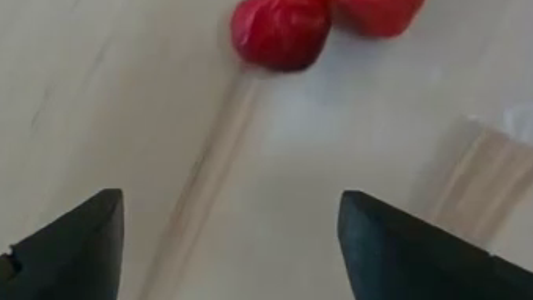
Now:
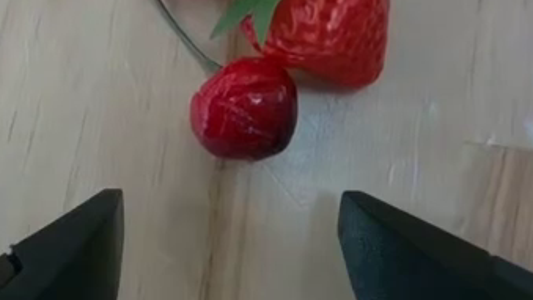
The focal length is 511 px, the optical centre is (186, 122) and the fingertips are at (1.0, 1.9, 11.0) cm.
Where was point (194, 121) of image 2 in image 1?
[234, 25]
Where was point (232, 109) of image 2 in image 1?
[274, 23]
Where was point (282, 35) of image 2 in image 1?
out of view
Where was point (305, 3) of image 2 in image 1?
out of view
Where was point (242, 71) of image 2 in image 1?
out of view
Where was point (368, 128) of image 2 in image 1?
[378, 74]
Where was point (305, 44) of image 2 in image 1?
out of view
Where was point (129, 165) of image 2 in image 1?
[155, 57]
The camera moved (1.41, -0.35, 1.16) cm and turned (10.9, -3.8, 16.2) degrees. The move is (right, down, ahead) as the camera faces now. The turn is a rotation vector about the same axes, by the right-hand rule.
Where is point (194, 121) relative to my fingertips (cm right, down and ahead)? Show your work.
In image 1: (234, 25)
Lens distortion: small
Without the rotation = (234, 25) rotated by (-10.9, 3.8, -16.2) degrees = (252, 108)
Shift in x = 252 - 194 = 58 px
Pixels from centre = 252 - 186 = 66 px
Depth = (focal length * move right - pixels from centre * move ahead) / shift = (511 * 1.41 - 66 * 1.16) / 58 = (720.51 - 76.56) / 58 = 643.95 / 58 = 11.1 cm
Right of the camera = (x - centre x) * depth / focal length = (194 - 186) * 11.1 / 511 = 0.2 cm
Down from the camera = (y - centre y) * depth / focal length = (121 - 122) * 11.1 / 511 = 0.0 cm
Offset = (right, down, depth) - fingertips = (0.2, 0.0, 11.1) - (1.0, 1.9, 11.0) = (-0.8, -1.9, 0.1) cm
Is that point where the fingertips would close? maybe
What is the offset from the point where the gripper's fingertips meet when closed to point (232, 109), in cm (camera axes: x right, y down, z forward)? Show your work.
In image 1: (274, 23)
Lens distortion: small
Without the rotation = (274, 23) rotated by (-10.9, 3.8, -16.2) degrees = (289, 95)
Shift in x = 289 - 232 = 57 px
Pixels from centre = 289 - 186 = 103 px
Depth = (focal length * move right - pixels from centre * move ahead) / shift = (511 * 1.41 - 103 * 1.16) / 57 = (720.51 - 119.48) / 57 = 601.03 / 57 = 10.5 cm
Right of the camera = (x - centre x) * depth / focal length = (232 - 186) * 10.5 / 511 = 0.9 cm
Down from the camera = (y - centre y) * depth / focal length = (109 - 122) * 10.5 / 511 = -0.3 cm
Offset = (right, down, depth) - fingertips = (0.9, -0.3, 10.5) - (1.0, 1.9, 11.0) = (-0.1, -2.2, -0.5) cm
Is that point where the fingertips would close? no
